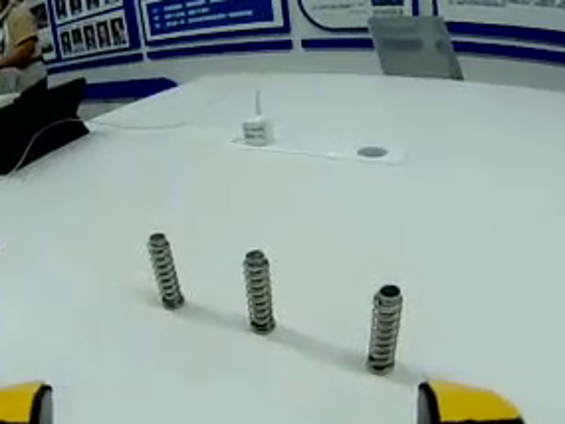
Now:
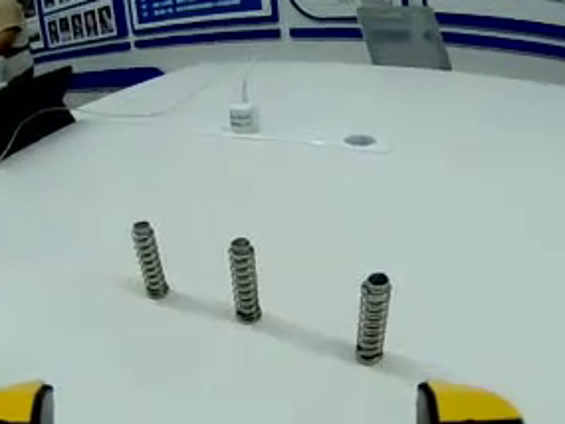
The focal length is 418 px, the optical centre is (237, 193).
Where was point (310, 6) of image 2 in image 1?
[321, 17]
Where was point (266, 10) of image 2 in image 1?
[278, 21]
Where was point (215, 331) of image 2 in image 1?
[227, 341]
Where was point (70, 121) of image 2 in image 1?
[84, 133]
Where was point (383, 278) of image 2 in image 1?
[395, 290]
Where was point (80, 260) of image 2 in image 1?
[94, 271]
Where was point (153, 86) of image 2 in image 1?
[166, 97]
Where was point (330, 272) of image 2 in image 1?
[343, 281]
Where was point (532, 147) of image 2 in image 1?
[543, 156]
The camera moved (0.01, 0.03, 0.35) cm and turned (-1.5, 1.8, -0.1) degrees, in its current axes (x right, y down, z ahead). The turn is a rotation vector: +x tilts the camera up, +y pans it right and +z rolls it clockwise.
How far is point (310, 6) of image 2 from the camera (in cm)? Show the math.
Same point in image 1: (321, 17)
Lens distortion: too large to triangulate
Depth: about 215.5 cm
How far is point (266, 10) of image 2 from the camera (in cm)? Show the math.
Same point in image 1: (278, 21)
Lens distortion: too large to triangulate
Depth: about 230.2 cm
